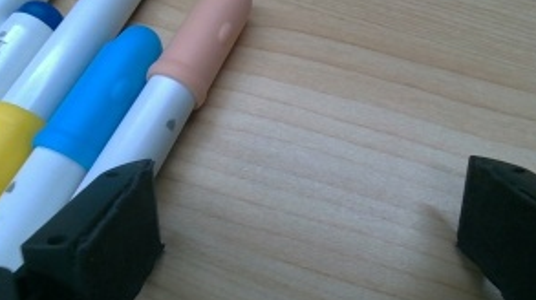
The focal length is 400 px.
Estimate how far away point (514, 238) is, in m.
0.07
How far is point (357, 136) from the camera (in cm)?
11.7
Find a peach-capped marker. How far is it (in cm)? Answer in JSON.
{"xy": [187, 77], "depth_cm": 11.0}
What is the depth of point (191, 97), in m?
0.11
